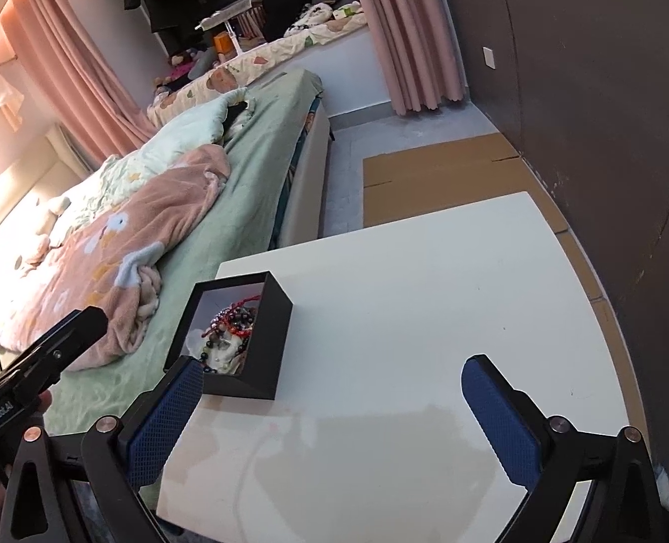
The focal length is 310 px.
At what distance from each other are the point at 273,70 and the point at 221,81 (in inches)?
12.97

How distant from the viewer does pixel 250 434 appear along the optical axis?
0.852 feet

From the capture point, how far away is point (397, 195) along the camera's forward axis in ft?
3.744

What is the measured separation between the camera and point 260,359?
269 millimetres

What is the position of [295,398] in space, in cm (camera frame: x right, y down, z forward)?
(-3.7, 12.0, 27.2)

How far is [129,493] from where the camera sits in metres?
0.039

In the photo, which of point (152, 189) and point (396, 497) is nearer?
point (396, 497)

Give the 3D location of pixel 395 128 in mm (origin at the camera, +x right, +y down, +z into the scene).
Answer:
(330, -773, 1525)

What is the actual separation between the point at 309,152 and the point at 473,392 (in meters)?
1.118

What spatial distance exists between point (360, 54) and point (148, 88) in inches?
62.26

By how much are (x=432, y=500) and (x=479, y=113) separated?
1.721 metres

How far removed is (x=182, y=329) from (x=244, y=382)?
115mm

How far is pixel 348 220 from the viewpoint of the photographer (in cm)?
114.4

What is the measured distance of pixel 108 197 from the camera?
3.081ft

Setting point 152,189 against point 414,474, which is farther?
point 152,189

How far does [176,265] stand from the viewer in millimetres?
507

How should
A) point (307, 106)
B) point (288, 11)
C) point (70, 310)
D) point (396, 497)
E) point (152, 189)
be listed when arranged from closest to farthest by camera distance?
point (396, 497), point (70, 310), point (152, 189), point (307, 106), point (288, 11)

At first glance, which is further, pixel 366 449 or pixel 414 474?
pixel 366 449

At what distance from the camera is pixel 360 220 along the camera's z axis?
1120mm

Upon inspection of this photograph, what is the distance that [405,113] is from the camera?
1.477 metres

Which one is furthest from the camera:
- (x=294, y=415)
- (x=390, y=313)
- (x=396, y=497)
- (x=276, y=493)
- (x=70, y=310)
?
(x=70, y=310)

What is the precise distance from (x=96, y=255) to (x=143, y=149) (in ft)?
2.088

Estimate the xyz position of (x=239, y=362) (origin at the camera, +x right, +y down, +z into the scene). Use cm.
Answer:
(-9.0, 8.7, 27.7)
